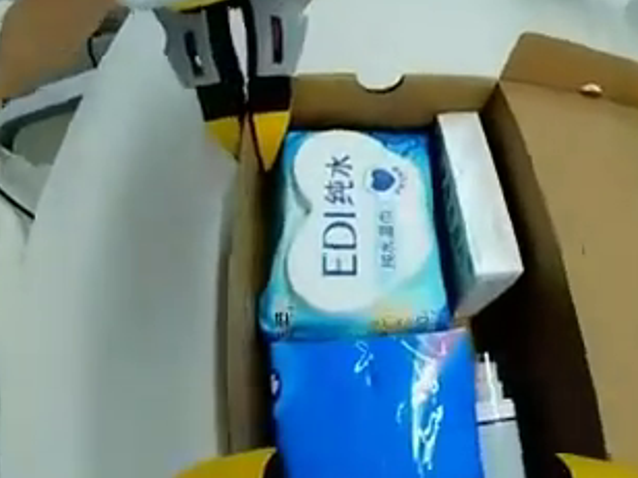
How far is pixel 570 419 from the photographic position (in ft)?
0.538

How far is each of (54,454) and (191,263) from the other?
16.5 centimetres

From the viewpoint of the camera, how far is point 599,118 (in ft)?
0.790

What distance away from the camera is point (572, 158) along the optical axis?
21.8 centimetres

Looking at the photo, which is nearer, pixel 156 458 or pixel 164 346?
pixel 156 458

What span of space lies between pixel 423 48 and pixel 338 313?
12.21 inches

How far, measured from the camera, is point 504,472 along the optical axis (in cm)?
18.8

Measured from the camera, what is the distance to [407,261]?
0.216 metres

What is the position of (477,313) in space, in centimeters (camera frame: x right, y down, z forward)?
(10.0, 4.7, 26.1)

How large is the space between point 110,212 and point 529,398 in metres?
0.312

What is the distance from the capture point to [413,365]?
0.639 ft

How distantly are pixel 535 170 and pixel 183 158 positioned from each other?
25.6 cm

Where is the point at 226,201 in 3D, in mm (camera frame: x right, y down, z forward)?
(-67, -27, 310)

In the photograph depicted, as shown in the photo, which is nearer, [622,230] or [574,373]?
[574,373]

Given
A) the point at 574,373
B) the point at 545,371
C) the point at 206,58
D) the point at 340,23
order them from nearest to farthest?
the point at 574,373 → the point at 545,371 → the point at 206,58 → the point at 340,23

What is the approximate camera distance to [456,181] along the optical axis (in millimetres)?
238

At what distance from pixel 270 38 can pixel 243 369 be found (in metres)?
0.162

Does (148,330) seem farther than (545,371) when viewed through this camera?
Yes

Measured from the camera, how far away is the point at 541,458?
0.600 feet

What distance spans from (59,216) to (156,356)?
0.509 ft

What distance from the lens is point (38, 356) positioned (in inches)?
10.11

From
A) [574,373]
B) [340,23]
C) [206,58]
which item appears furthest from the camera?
[340,23]

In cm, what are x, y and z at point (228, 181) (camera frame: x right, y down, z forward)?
(-6.8, -4.3, 31.9)
